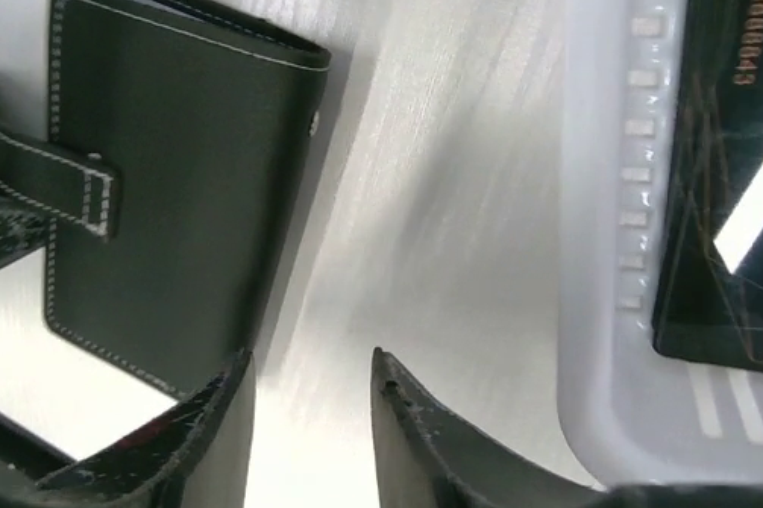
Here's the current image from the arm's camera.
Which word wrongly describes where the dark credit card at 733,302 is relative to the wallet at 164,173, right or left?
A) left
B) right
A
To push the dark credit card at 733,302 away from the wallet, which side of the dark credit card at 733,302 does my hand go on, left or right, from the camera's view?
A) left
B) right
A
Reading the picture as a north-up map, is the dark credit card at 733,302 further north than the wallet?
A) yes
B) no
B
